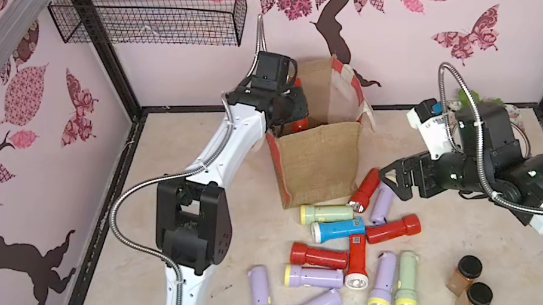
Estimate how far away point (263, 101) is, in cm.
72.6
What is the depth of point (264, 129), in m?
0.745
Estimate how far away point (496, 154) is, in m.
0.569
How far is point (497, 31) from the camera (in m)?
1.124
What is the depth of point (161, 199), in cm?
59.1
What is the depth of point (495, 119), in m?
0.563
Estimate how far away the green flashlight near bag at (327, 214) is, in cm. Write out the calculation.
Edges: (300, 214), (354, 214)
Actual size ≈ 12.2 cm
Size in pixels = 354 - 300 = 54 px
Focal length ≈ 430 px
Depth = focal length * actual size / size in pixels = 430 * 12.2 / 54 = 97.1 cm
